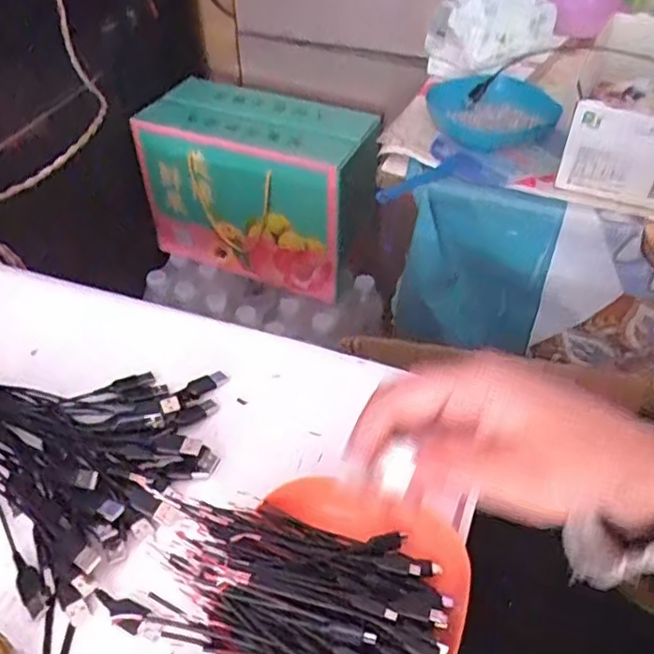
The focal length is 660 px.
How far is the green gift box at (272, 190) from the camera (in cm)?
98.1
